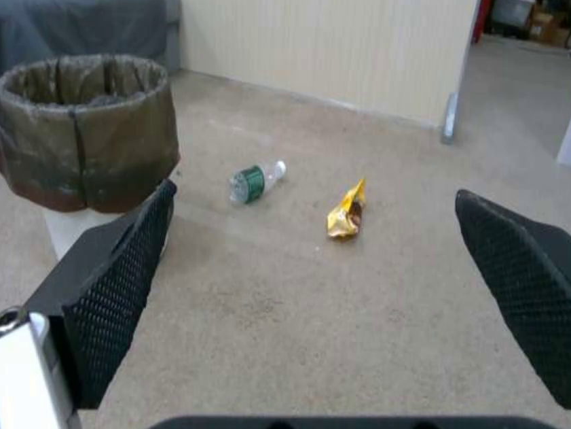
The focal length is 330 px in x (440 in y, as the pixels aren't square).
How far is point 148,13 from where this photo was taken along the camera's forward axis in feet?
4.154

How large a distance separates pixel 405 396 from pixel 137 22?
1.264 metres

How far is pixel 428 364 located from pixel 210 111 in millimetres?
998

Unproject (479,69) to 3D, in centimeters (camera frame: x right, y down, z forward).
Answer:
(129.9, -72.9, 217.6)

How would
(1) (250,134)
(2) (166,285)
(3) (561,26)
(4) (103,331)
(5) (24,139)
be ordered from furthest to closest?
(3) (561,26) → (1) (250,134) → (2) (166,285) → (5) (24,139) → (4) (103,331)

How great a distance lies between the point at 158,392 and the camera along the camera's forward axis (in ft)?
1.520

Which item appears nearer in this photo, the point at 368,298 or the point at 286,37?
the point at 368,298

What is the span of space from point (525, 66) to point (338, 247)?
99.19 inches

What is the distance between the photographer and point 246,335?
542mm

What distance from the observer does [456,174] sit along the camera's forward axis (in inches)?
40.23

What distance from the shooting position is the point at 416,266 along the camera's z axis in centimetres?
69.2

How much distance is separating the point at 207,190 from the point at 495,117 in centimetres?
134.0

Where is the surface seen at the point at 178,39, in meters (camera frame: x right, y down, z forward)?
(-0.490, -0.599, 1.519)

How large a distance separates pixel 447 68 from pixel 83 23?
4.090ft

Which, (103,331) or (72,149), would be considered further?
(72,149)

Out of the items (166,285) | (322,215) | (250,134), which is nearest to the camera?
(166,285)

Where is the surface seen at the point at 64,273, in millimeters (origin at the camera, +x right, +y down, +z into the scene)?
(-53, 11, 81)

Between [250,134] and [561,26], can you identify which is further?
[561,26]

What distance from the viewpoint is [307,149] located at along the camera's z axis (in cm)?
107.3

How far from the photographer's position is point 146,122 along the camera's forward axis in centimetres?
51.1

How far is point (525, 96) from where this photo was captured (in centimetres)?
178.1

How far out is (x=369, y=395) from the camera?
1.572 ft

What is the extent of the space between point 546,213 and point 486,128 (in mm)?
551
